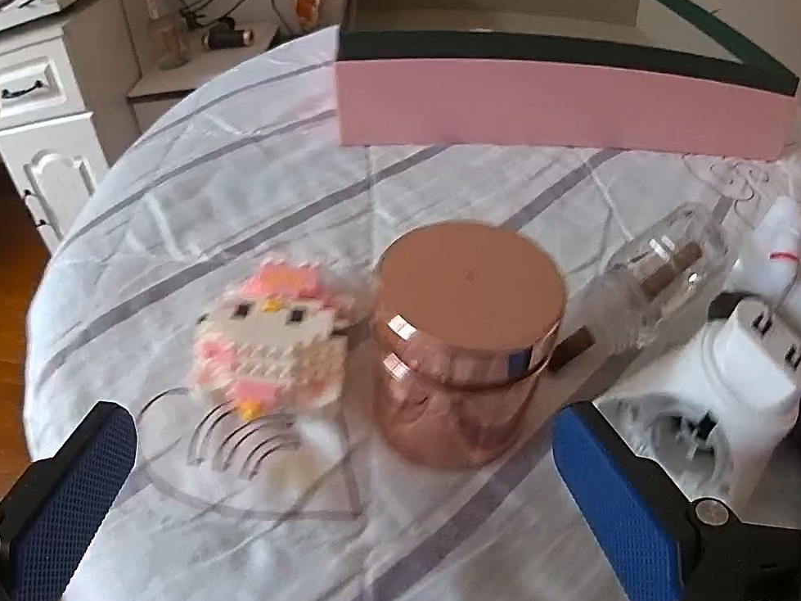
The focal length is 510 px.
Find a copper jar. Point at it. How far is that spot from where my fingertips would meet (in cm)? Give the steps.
Where the fingertips would meet: at (337, 392), depth ≈ 13.1 cm
Copper jar: at (472, 300), depth ≈ 10.6 cm
Forward = object depth − fingertip depth = 10.6 − 13.1 = -2.5 cm
Right of the fingertips ≈ 2.9 cm
Down from the fingertips ≈ -2.6 cm
Distance = √(forward² + right² + down²) = √((-2.5)² + 2.9² + (-2.6)²) = 4.6 cm
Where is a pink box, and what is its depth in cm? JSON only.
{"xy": [454, 48], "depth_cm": 21.2}
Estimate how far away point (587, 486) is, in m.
0.09
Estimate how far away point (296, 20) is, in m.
1.26
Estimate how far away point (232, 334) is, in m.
0.13
